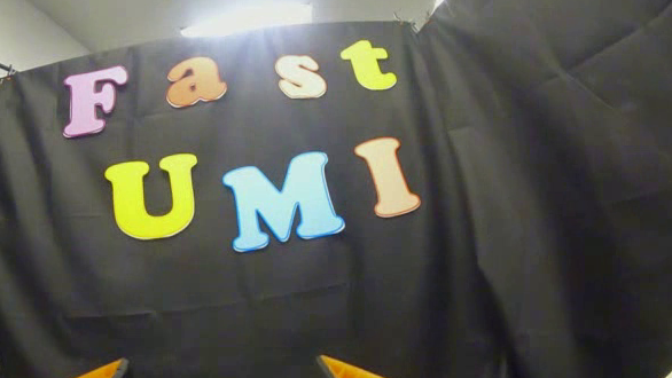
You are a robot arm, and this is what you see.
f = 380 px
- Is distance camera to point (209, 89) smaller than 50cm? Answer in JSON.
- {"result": false}
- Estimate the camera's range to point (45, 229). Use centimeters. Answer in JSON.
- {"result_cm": 93.9}
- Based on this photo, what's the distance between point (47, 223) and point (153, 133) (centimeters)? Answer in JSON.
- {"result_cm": 52.4}
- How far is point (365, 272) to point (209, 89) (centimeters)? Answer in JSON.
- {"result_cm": 92.2}
